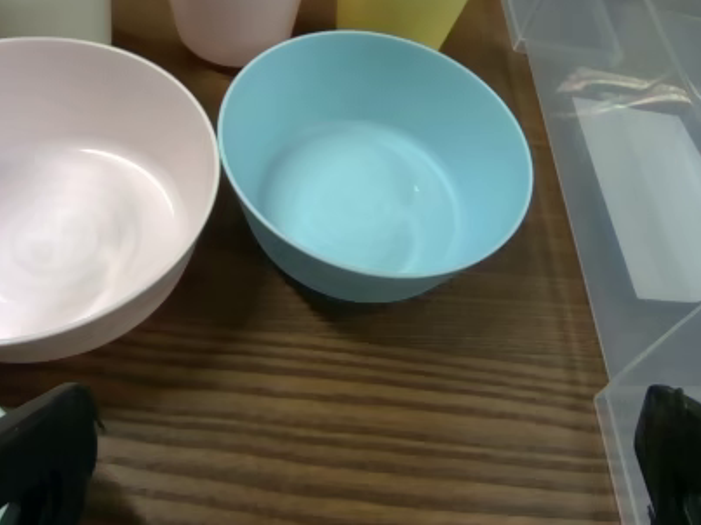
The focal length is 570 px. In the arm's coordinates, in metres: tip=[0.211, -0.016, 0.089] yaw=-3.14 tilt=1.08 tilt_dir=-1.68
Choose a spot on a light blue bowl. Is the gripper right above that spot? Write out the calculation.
Light blue bowl: pixel (374, 145)
Going straight down, the gripper lands at: (300, 503)
Offset right in the picture ≈ 0.023 m
Offset up in the picture ≈ 0.154 m
Picture right, in the arm's axes = (cos(yaw), sin(yaw)) = (cos(-3.14), sin(-3.14)) = (-1.000, -0.002)
Picture up, in the arm's axes = (-sin(yaw), cos(yaw)) = (0.002, -1.000)
Move = offset right × picture right + offset up × picture up = 0.023 × (-1.000, -0.002) + 0.154 × (0.002, -1.000) = (-0.023, -0.154) m
Target = tip + move = (0.211, -0.016) + (-0.023, -0.154) = (0.188, -0.170) m
Distance to move = √((-0.023)² + (-0.154)²) = 0.156 m
Lined up (within 0.02 m)? 0.156 ≥ 0.02, so no
